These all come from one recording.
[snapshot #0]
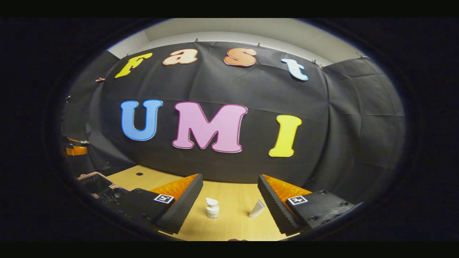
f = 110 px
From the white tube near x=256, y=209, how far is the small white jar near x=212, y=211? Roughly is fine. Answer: Close to 179mm.
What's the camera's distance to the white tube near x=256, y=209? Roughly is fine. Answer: The white tube near x=256, y=209 sits about 308mm away.
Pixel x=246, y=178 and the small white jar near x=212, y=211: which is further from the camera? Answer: Pixel x=246, y=178 lies farther out.
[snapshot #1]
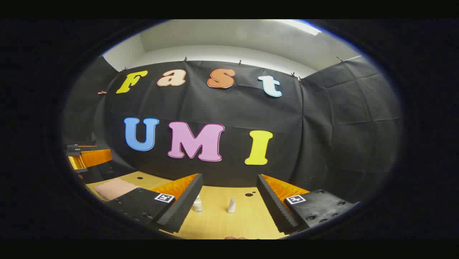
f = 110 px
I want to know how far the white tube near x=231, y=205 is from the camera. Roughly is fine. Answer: 442mm, roughly.
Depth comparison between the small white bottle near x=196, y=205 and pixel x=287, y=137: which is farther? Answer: pixel x=287, y=137
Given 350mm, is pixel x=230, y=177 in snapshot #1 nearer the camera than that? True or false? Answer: false
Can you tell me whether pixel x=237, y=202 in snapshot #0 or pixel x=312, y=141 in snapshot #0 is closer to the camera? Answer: Pixel x=237, y=202 in snapshot #0 sits closer.
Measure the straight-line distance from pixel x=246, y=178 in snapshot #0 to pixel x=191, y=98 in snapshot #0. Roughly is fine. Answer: approx 619mm
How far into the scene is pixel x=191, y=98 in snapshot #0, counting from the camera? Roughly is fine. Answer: It's about 520mm away.
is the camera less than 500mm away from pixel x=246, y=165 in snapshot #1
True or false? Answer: false
